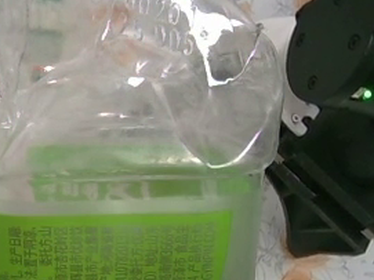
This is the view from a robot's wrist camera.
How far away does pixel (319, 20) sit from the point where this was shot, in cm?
27.7 cm.
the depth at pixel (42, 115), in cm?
7.6 cm.
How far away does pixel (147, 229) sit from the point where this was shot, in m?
0.077 m.
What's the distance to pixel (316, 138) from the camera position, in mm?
354 mm.
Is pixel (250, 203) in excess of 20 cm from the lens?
Nope.
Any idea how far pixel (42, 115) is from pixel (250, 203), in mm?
35 mm.
